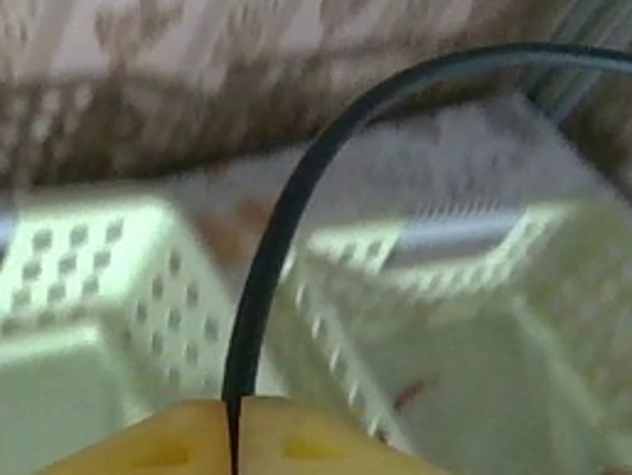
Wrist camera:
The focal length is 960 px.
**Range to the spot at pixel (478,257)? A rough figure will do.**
about 19 in

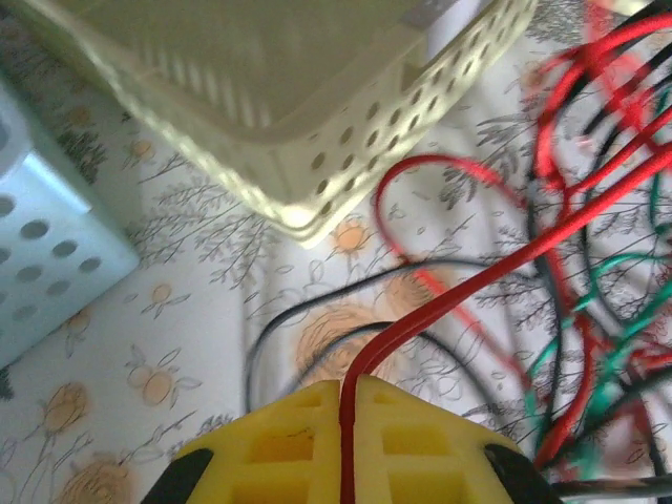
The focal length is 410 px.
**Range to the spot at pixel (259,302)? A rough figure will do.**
about 7 in

